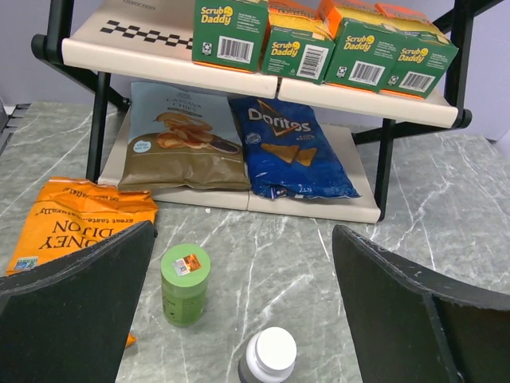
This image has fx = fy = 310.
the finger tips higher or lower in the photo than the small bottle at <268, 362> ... Higher.
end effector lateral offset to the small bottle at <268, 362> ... 19mm right.
